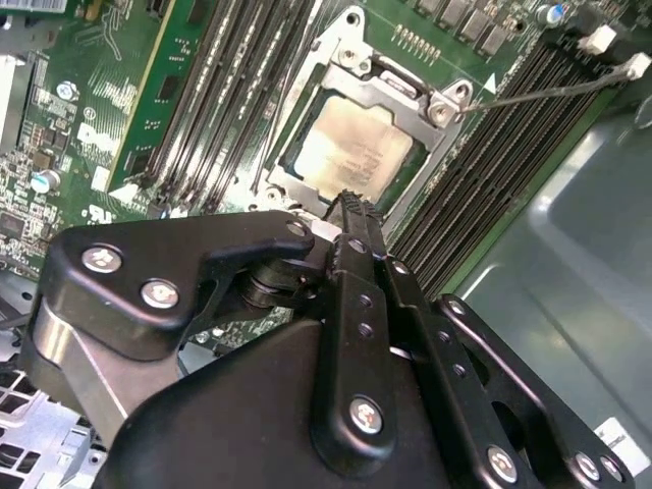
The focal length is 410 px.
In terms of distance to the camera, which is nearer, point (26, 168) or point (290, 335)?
point (290, 335)

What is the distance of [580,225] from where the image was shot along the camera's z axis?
17.2cm

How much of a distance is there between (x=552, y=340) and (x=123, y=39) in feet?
0.69

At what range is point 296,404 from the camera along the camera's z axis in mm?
66

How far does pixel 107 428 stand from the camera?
0.06m

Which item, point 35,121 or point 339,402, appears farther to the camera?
point 35,121

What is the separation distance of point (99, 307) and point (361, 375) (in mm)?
44

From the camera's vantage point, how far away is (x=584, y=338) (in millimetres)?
146

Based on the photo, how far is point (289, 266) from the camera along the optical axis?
10.7 cm

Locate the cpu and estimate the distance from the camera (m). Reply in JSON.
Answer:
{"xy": [351, 154], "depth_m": 0.180}

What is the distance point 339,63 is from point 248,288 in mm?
107

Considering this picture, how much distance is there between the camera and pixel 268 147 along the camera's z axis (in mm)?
183

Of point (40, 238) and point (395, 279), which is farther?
point (40, 238)

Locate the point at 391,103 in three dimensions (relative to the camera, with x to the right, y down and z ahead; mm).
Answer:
(29, -59, 172)

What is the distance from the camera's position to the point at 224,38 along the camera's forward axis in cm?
16.1

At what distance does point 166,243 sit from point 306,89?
4.56 inches

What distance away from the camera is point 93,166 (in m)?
0.19

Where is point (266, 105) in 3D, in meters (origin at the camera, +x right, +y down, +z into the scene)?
(-0.025, -0.059, 0.175)
